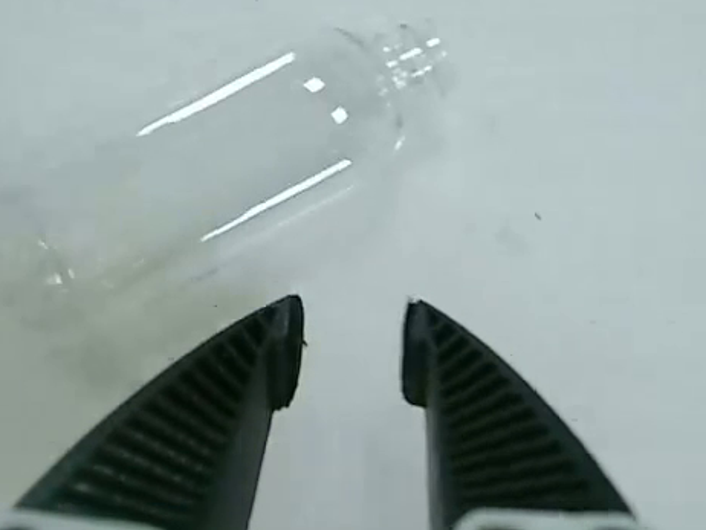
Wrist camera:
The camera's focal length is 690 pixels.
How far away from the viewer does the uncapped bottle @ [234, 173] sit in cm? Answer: 18.3 cm.
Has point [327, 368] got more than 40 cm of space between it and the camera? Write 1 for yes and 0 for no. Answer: 0
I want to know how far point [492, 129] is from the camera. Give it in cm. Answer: 18.3 cm.
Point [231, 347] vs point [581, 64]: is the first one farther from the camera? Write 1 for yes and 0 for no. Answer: 0
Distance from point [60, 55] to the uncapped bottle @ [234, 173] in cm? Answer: 5.4 cm.
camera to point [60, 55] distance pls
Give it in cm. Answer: 17.8 cm.
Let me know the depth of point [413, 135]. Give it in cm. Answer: 18.3 cm.
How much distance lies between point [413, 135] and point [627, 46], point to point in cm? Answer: 6.1 cm.
